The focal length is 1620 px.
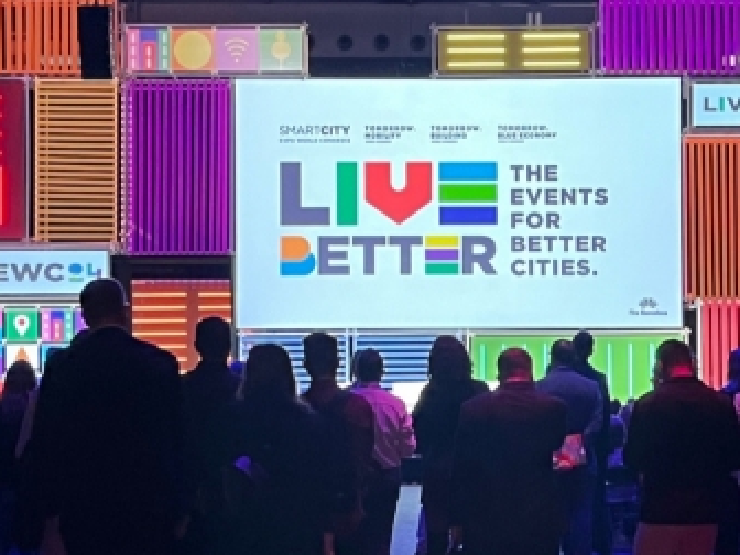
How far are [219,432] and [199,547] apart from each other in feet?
2.36

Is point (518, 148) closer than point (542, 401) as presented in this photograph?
No

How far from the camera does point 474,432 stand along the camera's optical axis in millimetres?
6211

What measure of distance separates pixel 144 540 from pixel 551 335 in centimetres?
932

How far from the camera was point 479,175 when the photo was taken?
566 inches

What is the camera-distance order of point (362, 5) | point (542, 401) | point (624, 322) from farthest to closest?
1. point (362, 5)
2. point (624, 322)
3. point (542, 401)

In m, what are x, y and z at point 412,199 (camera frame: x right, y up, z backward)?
(0.38, 0.69, -14.38)

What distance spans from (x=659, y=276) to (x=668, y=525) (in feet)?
26.6

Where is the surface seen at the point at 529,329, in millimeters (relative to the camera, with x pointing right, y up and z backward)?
(1411, -457, -14243)

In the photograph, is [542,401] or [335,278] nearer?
[542,401]

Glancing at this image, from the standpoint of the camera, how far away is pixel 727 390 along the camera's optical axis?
30.9 feet

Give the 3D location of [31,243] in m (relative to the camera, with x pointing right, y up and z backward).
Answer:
(-2.99, 0.30, -14.48)

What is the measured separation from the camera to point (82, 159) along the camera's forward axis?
1459 cm

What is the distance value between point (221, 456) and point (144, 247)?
357 inches

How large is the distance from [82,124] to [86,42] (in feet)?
2.37

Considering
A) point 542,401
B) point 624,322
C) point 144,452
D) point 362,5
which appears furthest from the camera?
point 362,5

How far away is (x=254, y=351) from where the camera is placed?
5599mm

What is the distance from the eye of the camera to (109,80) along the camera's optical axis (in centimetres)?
1462

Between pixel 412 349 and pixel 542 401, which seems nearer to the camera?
pixel 542 401

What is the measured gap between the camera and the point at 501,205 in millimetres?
14334

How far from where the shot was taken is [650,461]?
252 inches

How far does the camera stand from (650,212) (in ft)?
47.1

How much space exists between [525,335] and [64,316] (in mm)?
4055
